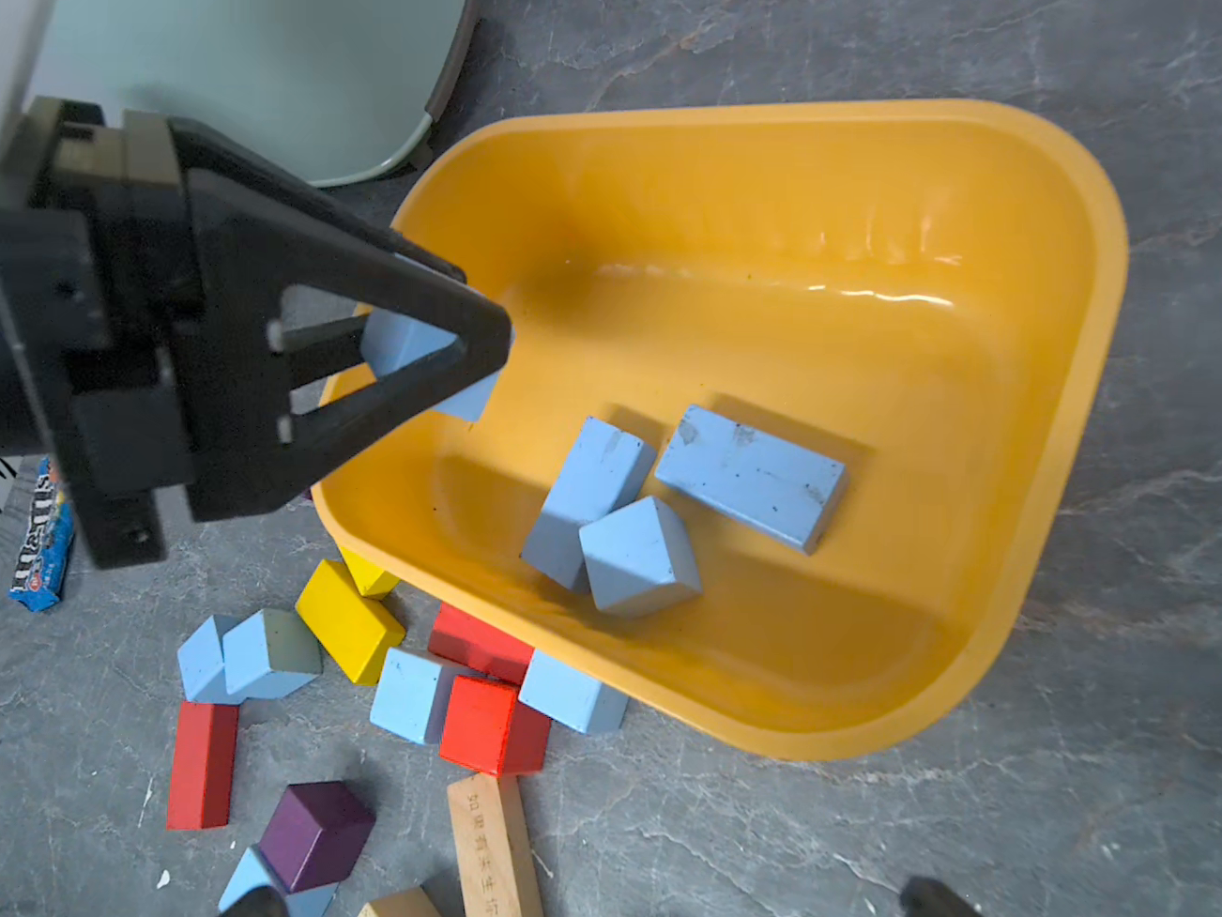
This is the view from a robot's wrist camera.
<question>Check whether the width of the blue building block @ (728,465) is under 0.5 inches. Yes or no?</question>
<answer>no</answer>
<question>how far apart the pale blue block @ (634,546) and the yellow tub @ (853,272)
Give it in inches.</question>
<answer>around 4.7 inches</answer>
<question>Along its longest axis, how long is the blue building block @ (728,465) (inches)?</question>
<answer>around 2.4 inches</answer>
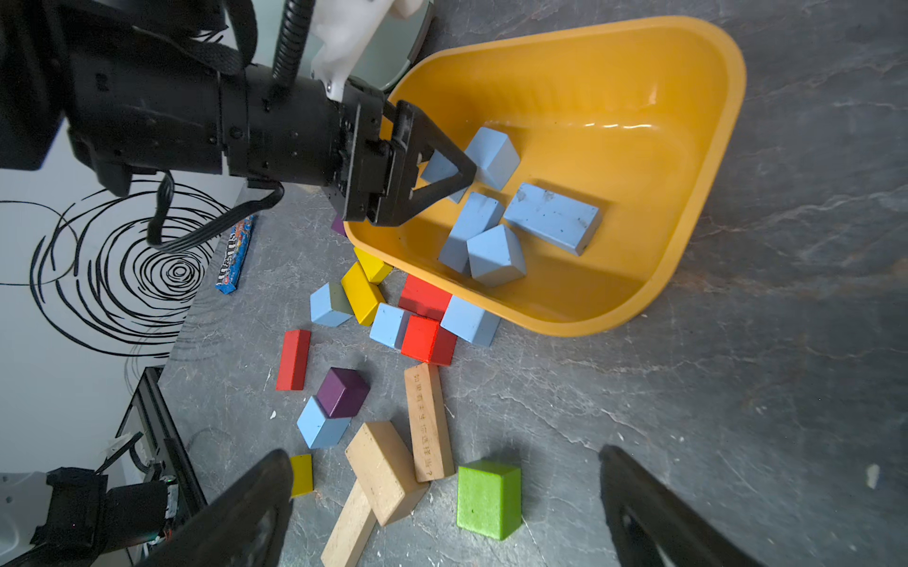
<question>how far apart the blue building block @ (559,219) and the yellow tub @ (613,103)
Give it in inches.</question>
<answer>around 3.2 inches</answer>
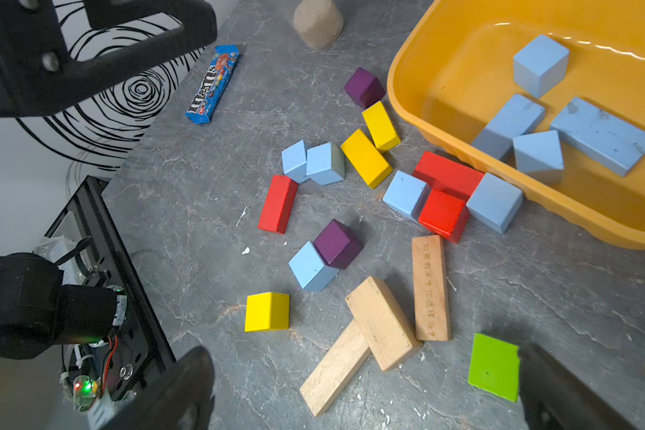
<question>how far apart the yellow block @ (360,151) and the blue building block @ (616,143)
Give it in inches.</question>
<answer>around 8.3 inches</answer>
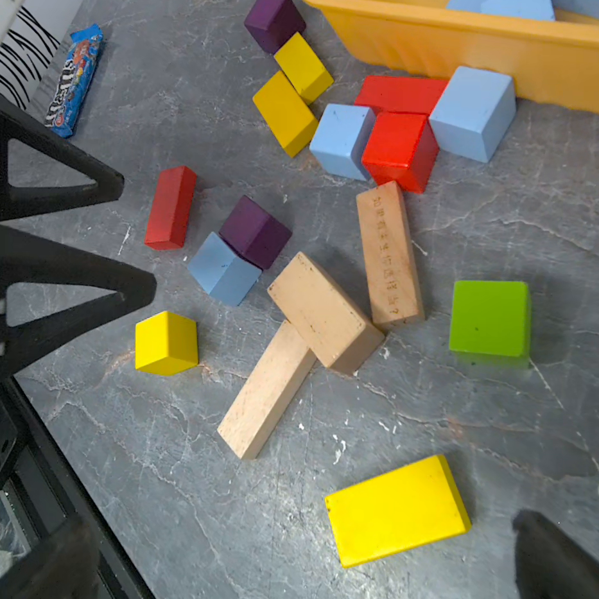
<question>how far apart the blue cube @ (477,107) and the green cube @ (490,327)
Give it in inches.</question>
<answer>around 4.1 inches</answer>
